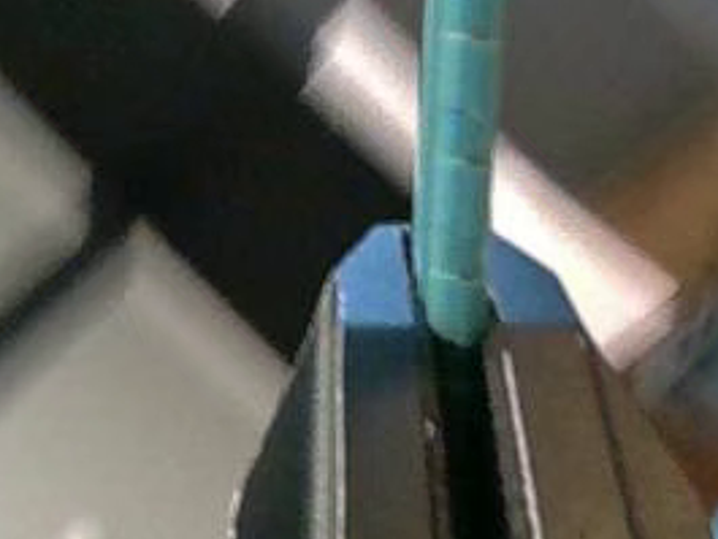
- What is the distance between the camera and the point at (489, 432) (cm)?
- 8.0 centimetres
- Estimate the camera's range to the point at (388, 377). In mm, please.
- 80 millimetres
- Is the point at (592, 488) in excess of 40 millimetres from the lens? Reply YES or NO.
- YES
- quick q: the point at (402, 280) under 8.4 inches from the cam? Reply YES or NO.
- YES
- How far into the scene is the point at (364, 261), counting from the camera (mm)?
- 92 millimetres
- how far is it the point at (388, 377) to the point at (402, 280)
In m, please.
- 0.012 metres
